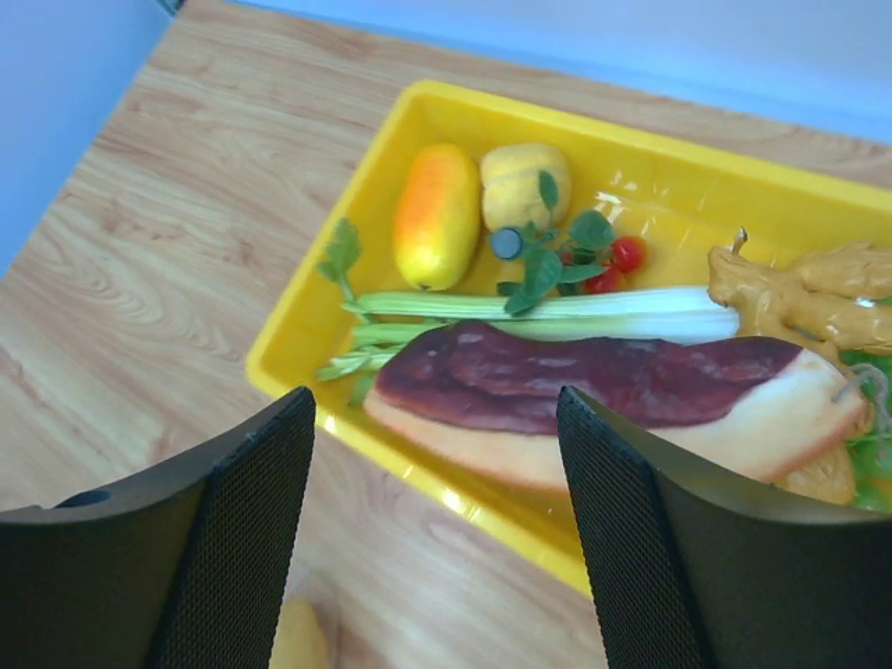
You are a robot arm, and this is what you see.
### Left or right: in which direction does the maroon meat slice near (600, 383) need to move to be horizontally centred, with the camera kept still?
left

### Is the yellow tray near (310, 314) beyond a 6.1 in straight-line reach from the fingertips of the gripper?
Yes.

